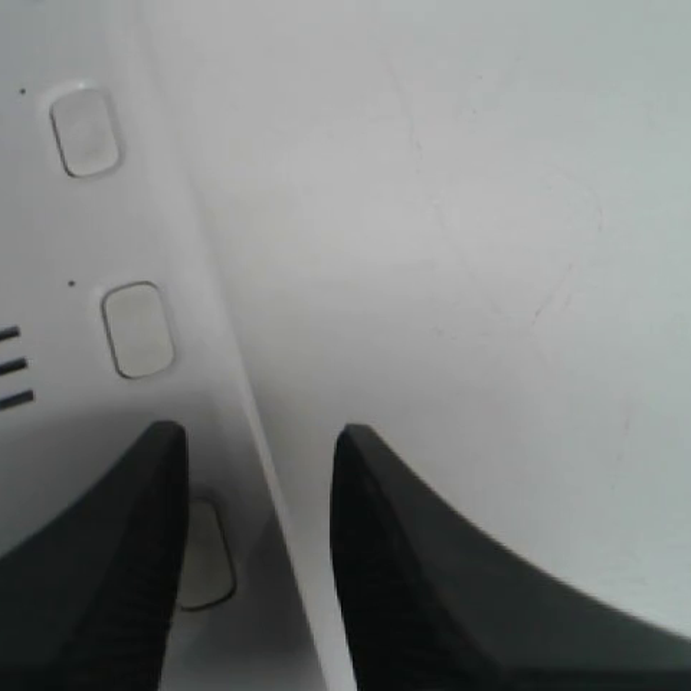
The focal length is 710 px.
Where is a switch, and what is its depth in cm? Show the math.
Position in the image: (209, 554)
Opposite edges: (205, 607), (216, 510)
Apparent span = sqrt((216 - 205)**2 + (607 - 510)**2) = 98 px
Real span ~ 1.6 cm
Depth = focal length * real span / apparent span = 710 * 1.6 / 98 = 11.6 cm
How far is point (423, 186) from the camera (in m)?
0.15
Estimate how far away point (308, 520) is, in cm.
14.1
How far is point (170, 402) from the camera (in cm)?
12.5
